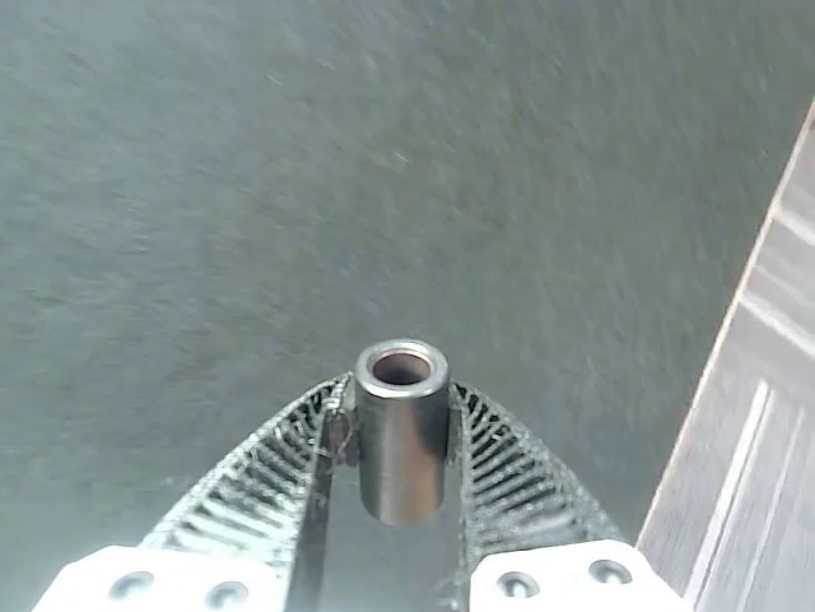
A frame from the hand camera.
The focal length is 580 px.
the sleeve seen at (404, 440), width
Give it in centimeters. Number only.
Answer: 1.9
